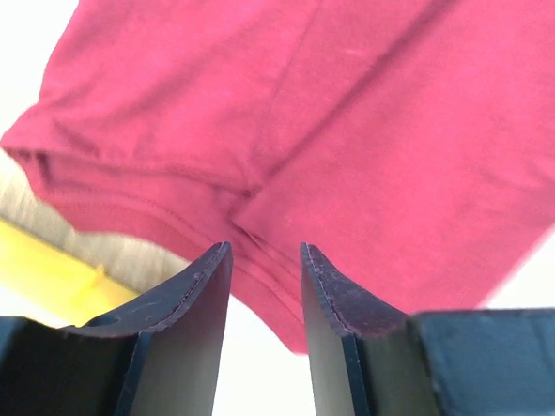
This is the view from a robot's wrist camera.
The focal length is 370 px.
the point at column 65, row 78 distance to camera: 17.3 cm
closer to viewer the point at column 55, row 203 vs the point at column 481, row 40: The point at column 481, row 40
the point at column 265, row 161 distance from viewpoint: 19.1 cm
